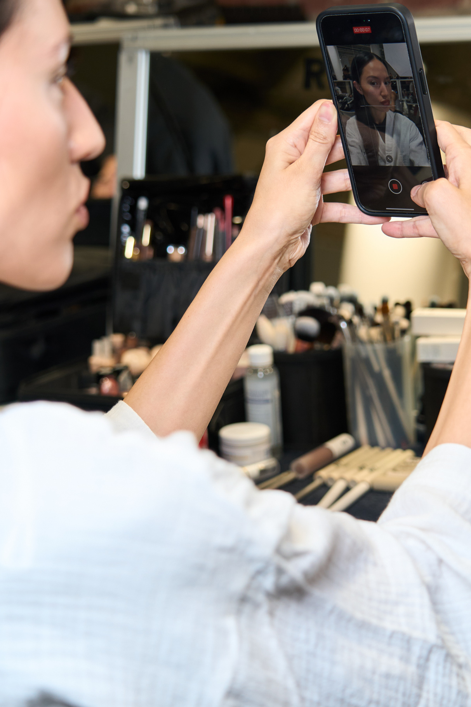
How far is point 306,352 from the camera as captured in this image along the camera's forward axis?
1059mm

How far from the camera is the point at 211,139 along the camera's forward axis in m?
1.37

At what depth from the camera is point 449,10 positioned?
1958mm

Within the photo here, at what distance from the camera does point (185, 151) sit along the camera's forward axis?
138 cm

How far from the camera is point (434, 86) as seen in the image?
1.16 m

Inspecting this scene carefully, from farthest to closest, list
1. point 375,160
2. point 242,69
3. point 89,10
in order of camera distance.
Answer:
point 89,10 > point 242,69 > point 375,160

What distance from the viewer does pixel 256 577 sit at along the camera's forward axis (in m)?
0.36

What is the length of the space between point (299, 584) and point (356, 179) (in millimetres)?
458

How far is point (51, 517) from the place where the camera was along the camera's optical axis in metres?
0.34

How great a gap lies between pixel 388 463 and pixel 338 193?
17.9 inches

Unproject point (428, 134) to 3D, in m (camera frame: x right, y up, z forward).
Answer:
(0.15, 0.17, 0.65)

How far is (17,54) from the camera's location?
16.5 inches

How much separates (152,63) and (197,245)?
36cm

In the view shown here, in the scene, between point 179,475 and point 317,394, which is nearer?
point 179,475

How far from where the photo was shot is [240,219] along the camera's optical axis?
122 centimetres

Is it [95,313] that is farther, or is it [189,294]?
[95,313]

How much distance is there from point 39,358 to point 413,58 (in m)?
0.90

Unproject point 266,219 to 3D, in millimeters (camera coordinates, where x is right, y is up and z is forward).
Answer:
(26, 109, 664)

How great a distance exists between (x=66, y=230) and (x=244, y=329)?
0.20 m

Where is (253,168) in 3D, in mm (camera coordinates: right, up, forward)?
(30, 304, 1342)

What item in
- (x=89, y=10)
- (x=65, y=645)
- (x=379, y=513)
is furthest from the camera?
(x=89, y=10)

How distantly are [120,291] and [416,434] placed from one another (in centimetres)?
51

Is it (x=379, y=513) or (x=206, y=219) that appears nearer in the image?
(x=379, y=513)
